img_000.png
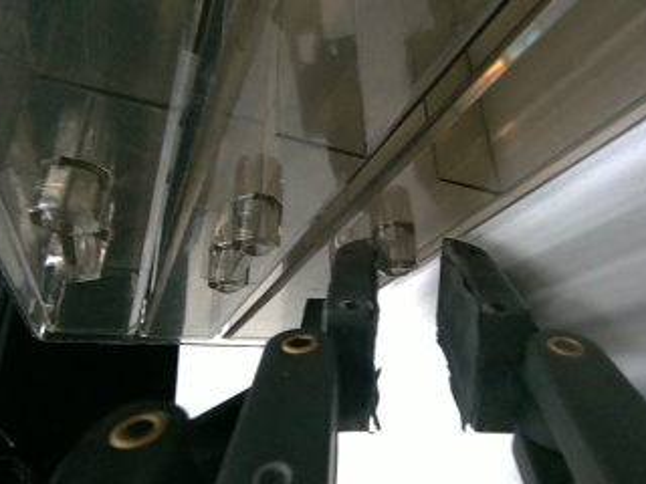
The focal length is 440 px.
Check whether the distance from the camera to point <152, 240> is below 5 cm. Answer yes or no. no
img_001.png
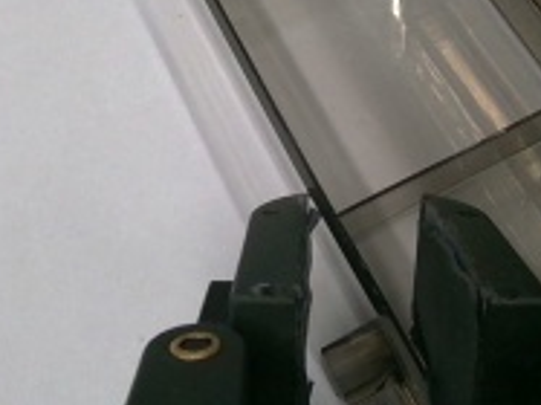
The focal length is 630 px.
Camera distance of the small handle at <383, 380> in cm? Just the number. 10.8
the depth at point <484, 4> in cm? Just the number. 13.9
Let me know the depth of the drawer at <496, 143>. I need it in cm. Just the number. 12.7
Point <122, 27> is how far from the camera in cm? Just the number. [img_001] 14.8
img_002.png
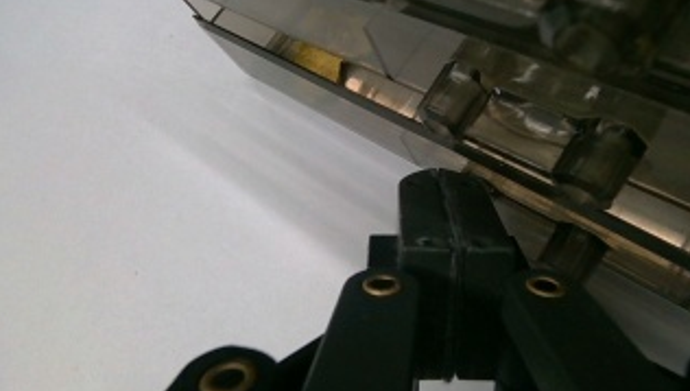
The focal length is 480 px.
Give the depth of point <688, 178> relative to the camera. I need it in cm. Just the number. 6.3
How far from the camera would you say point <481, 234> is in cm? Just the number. 7.3
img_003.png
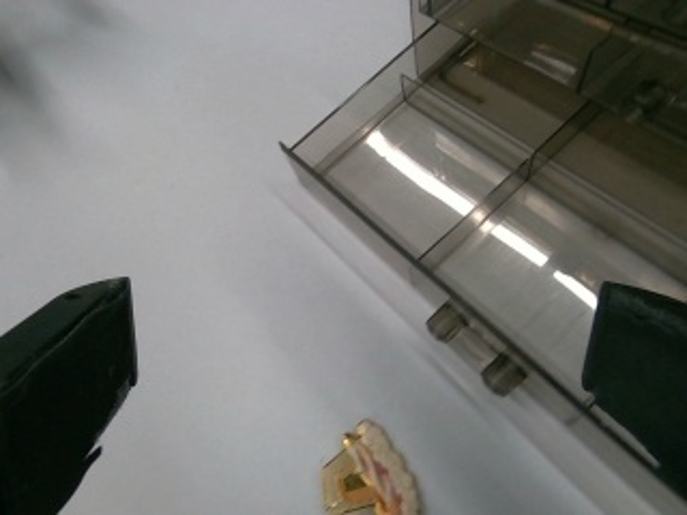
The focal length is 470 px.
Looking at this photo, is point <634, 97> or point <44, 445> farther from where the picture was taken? point <634, 97>
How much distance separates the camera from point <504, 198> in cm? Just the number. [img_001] 12.4
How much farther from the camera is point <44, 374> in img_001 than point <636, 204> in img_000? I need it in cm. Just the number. 5.4
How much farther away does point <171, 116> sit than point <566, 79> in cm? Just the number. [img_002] 12.6
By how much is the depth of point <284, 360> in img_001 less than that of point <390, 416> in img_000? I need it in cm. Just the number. 6.3
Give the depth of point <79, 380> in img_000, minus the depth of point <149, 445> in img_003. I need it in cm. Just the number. 87.9
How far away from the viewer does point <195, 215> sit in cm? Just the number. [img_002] 16.4
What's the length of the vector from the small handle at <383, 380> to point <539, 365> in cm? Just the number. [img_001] 4.5
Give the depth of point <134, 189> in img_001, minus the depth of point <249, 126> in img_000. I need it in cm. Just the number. 6.1
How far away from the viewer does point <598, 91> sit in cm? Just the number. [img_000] 6.5
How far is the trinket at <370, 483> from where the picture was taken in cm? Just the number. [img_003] 15.6
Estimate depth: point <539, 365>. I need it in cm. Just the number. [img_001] 6.6
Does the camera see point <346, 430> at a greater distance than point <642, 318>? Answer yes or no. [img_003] yes
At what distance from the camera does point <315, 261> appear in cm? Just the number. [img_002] 13.9
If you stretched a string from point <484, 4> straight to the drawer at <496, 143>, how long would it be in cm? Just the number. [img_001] 3.5
